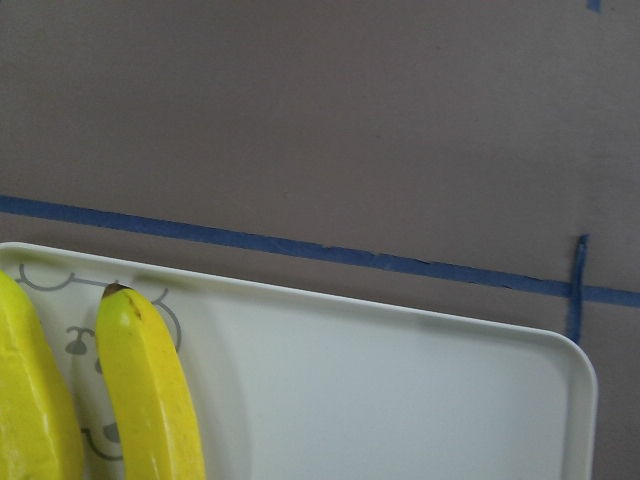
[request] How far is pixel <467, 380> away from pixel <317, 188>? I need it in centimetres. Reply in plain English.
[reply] A straight line from pixel <467, 380> to pixel <317, 188> would be 15.0cm long.
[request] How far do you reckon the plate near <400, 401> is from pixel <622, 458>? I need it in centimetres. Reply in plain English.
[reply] The distance from the plate near <400, 401> to pixel <622, 458> is 15.0cm.
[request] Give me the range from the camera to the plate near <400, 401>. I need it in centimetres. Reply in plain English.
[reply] Looking through the camera, the plate near <400, 401> is about 28.1cm away.
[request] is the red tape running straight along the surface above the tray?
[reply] The tape above the tray is blue, not red.
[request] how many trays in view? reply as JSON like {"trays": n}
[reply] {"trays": 1}
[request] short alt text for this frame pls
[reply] Yellow fruit on a white tray
